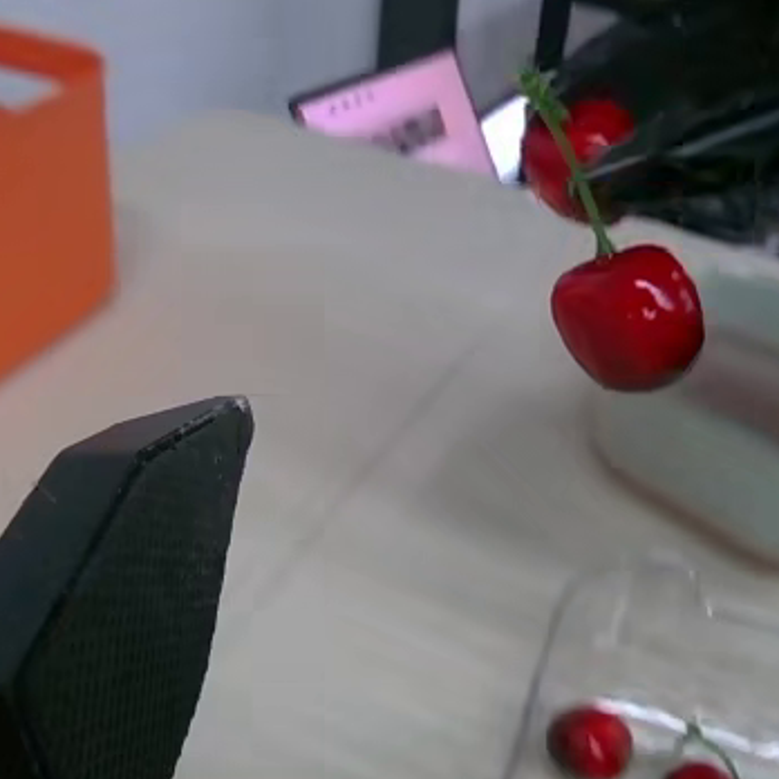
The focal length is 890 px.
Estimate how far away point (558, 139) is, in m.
0.173
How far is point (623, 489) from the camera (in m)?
0.457
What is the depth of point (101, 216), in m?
0.513
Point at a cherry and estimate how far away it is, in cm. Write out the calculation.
Position in the image: (589, 742)
Endpoints: (551, 725), (627, 763)
Apparent size = √((627 - 551)² + (763 - 725)²) = 85 px
True size ≈ 3.0 cm
Distance = focal length · true size / apparent size = 890 · 3.0 / 85 = 31.4 cm
